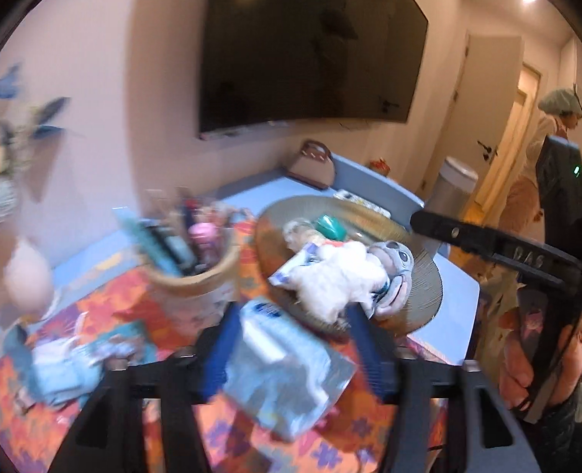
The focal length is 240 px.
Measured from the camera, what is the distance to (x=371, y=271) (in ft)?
0.740

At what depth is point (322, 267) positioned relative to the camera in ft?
0.754

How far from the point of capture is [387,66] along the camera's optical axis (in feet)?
1.771

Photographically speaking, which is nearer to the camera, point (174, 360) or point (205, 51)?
point (174, 360)

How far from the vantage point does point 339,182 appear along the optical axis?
572mm

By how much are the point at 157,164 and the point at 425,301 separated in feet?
1.602

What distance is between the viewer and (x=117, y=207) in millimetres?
340

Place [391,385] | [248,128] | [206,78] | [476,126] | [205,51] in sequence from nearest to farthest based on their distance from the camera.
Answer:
[391,385]
[205,51]
[206,78]
[248,128]
[476,126]

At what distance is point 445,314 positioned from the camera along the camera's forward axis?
0.321 m

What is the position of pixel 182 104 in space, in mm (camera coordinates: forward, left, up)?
(332, 187, 232)

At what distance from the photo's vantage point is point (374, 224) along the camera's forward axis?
0.412 meters

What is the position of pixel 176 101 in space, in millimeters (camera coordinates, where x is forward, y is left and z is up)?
(319, 194, 232)

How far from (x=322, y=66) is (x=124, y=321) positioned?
551 millimetres

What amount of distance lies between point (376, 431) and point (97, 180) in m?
0.523

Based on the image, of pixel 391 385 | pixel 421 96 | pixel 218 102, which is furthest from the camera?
pixel 421 96

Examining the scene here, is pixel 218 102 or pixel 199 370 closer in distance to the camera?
pixel 199 370

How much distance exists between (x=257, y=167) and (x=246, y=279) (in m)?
0.340

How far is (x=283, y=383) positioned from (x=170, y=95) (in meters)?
0.433

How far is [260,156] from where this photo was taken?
1.819 ft

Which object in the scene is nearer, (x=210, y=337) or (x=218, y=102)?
(x=210, y=337)

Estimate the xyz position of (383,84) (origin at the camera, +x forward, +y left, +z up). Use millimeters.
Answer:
(584, -286, 476)

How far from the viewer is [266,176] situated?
0.575 meters

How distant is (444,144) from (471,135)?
37.2 centimetres
